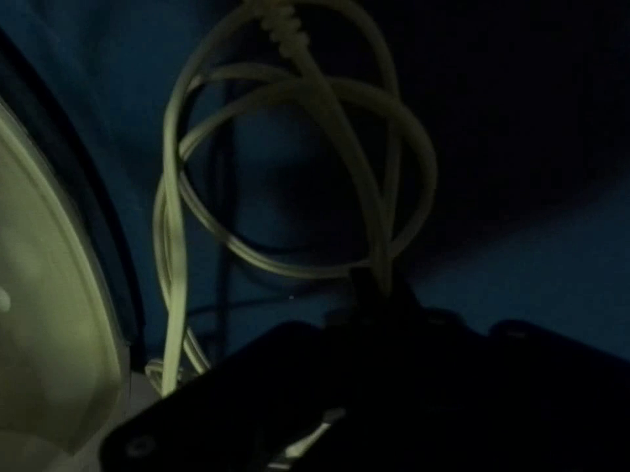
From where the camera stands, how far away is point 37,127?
21.3 centimetres

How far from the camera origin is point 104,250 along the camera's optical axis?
0.806ft

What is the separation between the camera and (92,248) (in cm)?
23.4

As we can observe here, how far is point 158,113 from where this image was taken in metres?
0.228

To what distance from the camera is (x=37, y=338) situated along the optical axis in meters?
0.234

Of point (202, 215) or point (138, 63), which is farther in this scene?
point (202, 215)

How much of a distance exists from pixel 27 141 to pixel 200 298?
127 millimetres

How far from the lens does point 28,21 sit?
0.204 meters

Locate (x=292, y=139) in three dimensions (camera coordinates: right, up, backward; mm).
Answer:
(-11, 47, -235)

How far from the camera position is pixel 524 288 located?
286 millimetres

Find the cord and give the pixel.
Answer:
(175,341)

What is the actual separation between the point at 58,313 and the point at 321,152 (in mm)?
155

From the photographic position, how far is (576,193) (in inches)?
9.99

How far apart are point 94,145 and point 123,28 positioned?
0.059 metres

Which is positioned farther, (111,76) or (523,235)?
(523,235)

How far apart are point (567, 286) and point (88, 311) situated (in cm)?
26.7

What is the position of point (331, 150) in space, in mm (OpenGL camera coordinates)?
(8, 42, -238)
